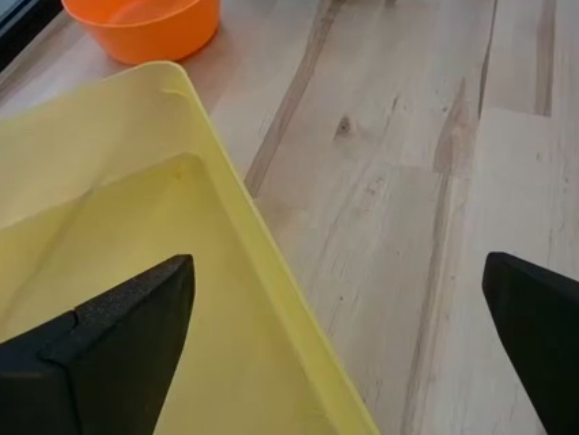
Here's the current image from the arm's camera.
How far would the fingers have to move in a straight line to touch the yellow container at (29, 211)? 23.6 cm
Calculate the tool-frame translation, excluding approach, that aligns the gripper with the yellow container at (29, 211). left 17.6 cm, down 4.5 cm
